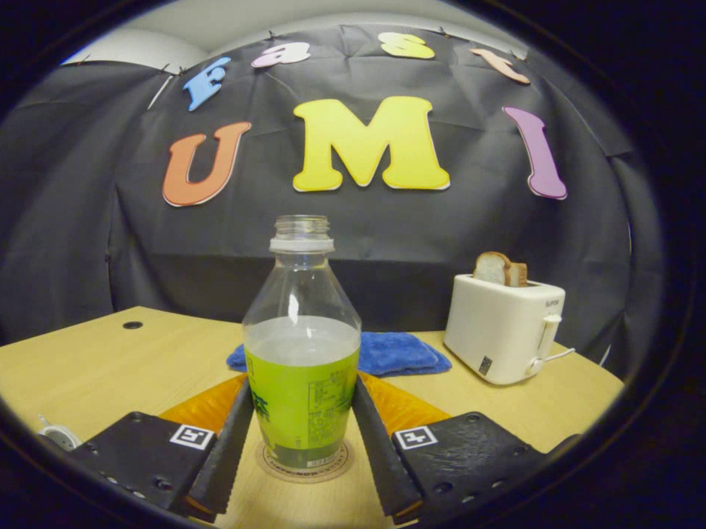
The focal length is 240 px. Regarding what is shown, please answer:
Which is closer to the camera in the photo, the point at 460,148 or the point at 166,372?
the point at 166,372

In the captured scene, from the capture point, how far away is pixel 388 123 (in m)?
0.488

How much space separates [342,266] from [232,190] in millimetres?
377

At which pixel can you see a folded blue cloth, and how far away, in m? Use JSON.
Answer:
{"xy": [394, 353], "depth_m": 0.378}

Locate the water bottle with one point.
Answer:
[302, 353]

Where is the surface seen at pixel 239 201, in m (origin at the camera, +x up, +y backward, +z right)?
(0.188, -0.545, -0.287)

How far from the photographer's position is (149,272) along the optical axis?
59.0 centimetres

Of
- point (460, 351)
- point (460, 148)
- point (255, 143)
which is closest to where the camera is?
point (460, 351)

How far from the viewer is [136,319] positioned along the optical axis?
0.433 meters

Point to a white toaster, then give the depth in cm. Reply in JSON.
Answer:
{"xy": [505, 327], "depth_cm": 27.5}

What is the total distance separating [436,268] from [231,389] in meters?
0.465

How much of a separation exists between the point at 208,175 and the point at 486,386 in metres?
0.859

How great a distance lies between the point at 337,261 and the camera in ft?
1.685

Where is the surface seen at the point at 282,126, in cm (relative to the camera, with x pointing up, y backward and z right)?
(43.5, -52.8, -17.1)

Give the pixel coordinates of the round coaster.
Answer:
(305, 476)

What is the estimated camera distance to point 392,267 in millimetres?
501

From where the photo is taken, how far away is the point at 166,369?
0.260m

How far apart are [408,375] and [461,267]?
0.277m

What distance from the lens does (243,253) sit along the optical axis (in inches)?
21.37

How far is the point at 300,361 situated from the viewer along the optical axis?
3.55 inches

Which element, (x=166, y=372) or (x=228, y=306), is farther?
(x=228, y=306)
